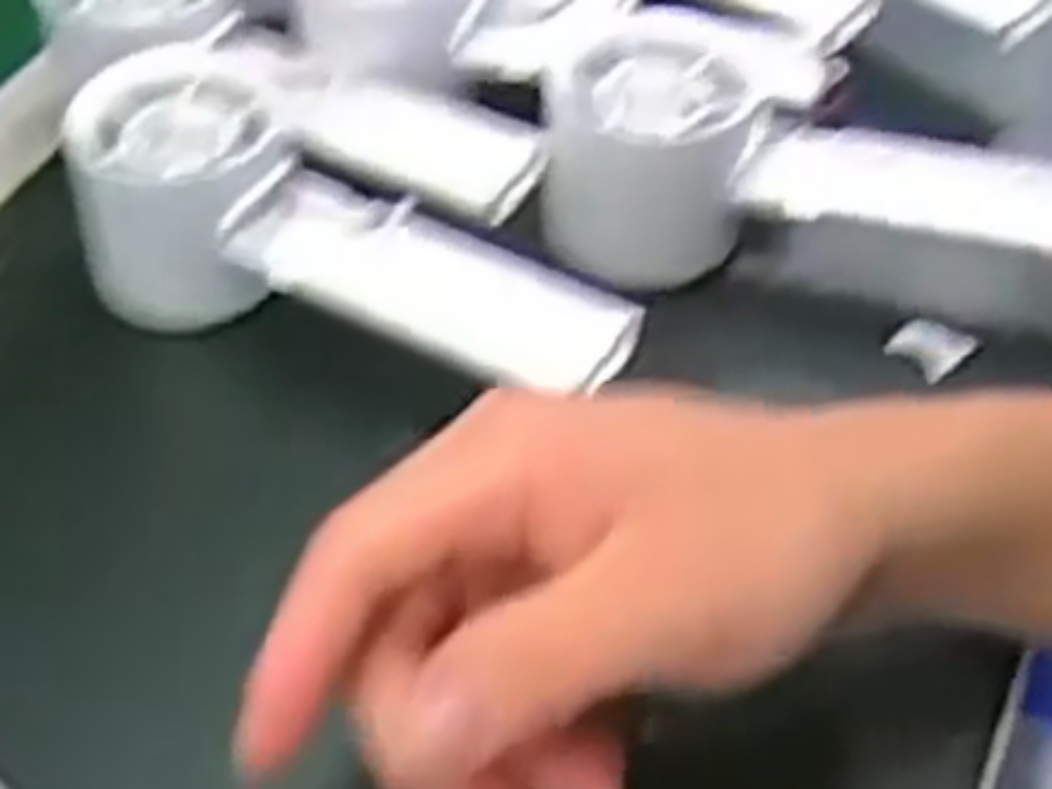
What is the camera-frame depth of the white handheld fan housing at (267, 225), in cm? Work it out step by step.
Edges: (95, 75), (603, 386)
Real size across the line of sight ≈ 15.9 cm
Apparent size = √((603 − 95)² + (386 − 75)²) = 596 px
Focal length ≈ 1750 px
Distance from the camera = focal length × real size ÷ apparent size = 1750 × 15.9 ÷ 596 = 46.7 cm
